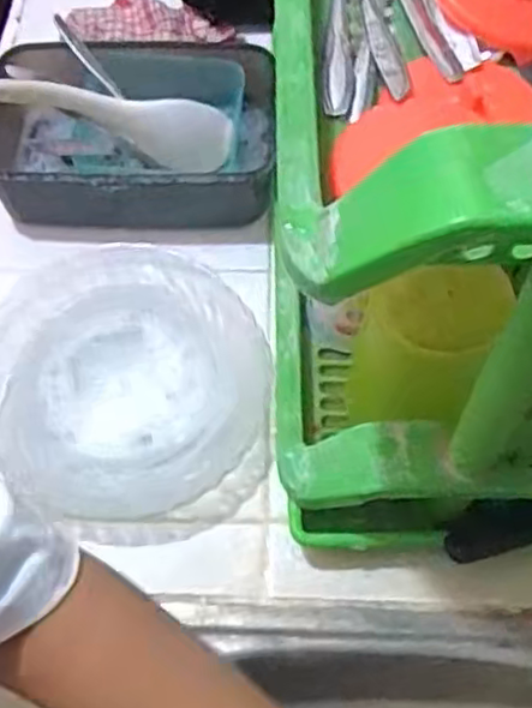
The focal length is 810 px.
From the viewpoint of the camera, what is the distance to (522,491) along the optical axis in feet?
1.458

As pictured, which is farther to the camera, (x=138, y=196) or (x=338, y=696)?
(x=138, y=196)

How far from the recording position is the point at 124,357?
1.862ft

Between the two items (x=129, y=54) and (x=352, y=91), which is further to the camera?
(x=129, y=54)

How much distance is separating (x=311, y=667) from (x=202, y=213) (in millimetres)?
351

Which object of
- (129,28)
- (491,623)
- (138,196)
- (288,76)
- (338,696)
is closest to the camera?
(288,76)

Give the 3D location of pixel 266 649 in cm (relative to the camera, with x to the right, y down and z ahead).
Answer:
(0.0, 18.1, 50.4)

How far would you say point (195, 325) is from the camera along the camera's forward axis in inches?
22.44

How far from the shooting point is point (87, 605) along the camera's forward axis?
328 millimetres

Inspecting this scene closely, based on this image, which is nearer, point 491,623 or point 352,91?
point 352,91

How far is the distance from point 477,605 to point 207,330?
0.250 m

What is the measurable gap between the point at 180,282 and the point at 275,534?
0.619ft

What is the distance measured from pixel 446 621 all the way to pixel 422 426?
13.5cm

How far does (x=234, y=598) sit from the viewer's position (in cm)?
51.1

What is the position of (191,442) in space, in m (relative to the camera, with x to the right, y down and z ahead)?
(-0.049, 0.058, 0.533)

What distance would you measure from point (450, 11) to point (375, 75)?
0.061 m

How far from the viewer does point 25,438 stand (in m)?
0.527

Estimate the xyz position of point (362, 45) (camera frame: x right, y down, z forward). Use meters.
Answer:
(0.047, -0.151, 0.389)

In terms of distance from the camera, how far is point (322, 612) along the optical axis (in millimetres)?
509

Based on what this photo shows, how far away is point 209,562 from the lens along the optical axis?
51.9 cm

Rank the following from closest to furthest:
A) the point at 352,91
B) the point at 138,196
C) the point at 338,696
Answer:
the point at 352,91 < the point at 338,696 < the point at 138,196

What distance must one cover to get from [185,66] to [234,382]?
0.276 meters

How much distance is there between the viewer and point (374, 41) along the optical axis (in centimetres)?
38.7
